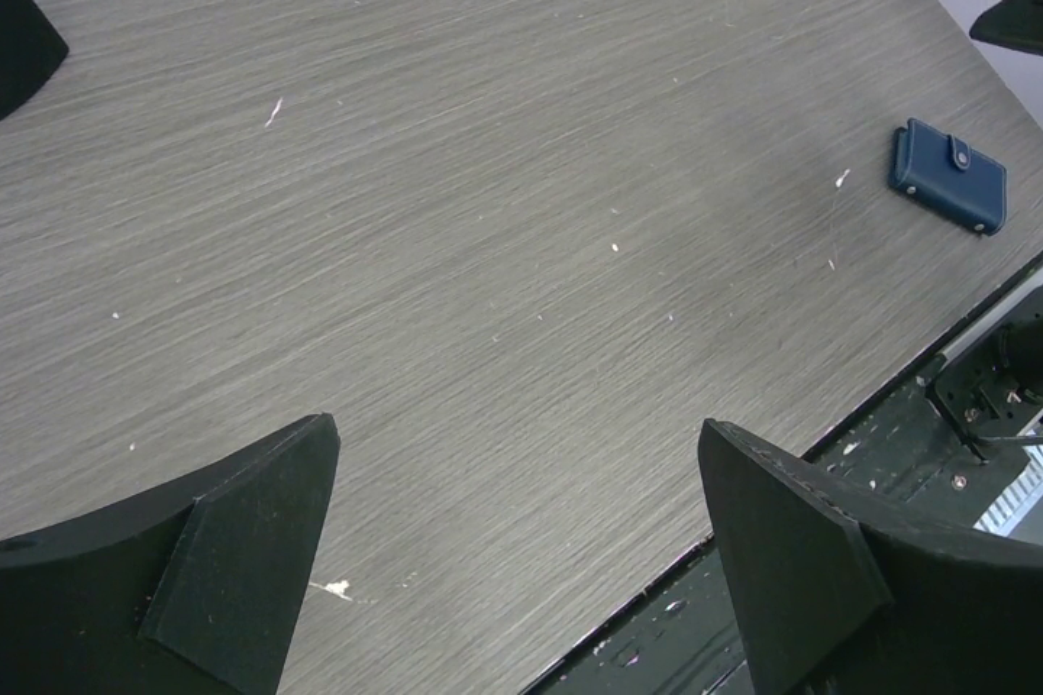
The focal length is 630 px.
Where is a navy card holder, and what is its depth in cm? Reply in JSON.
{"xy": [943, 174], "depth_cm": 53.7}
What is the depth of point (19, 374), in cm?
31.3
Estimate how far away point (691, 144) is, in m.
0.49
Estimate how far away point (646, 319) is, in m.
0.43
